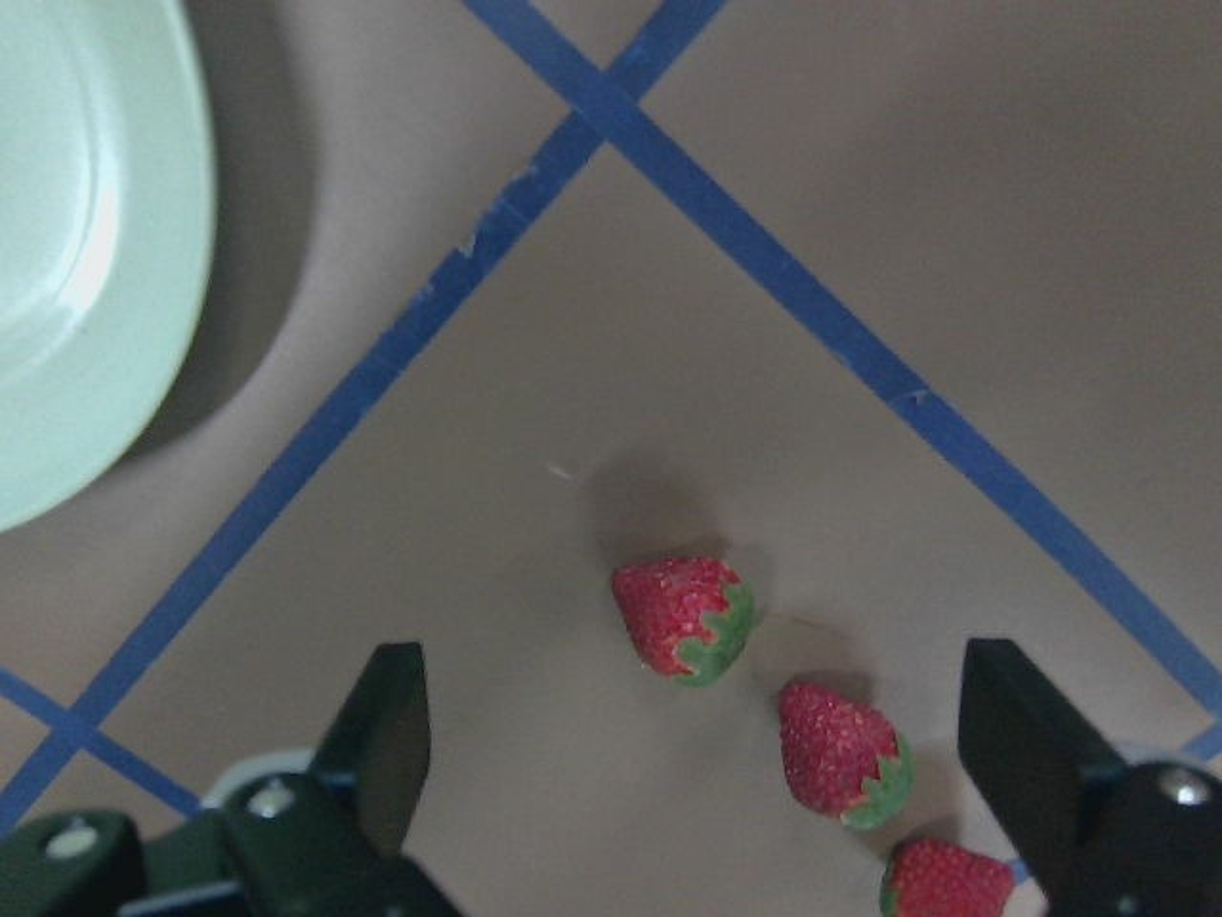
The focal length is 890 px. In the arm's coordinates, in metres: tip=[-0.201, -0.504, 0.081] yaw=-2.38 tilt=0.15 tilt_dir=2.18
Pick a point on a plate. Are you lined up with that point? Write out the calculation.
Plate: at (86, 230)
Spot straight below the gripper: (683, 503)
Gap right in the image: about -0.136 m
Gap up in the image: about 0.073 m
Image right, in the arm's axes = (cos(yaw), sin(yaw)) = (cos(-2.38), sin(-2.38)) = (-0.724, -0.690)
Image up, in the arm's axes = (-sin(yaw), cos(yaw)) = (0.690, -0.724)
Move = gap right * image right + gap up * image up = -0.136 * (-0.724, -0.690) + 0.073 * (0.690, -0.724) = (0.149, 0.041) m
Target = tip + move = (-0.201, -0.504) + (0.149, 0.041) = (-0.052, -0.463) m
Distance to move = sqrt(0.149^2 + 0.041^2) = 0.155 m
Lined up (within 0.02 m)? 0.155 >= 0.02, so no
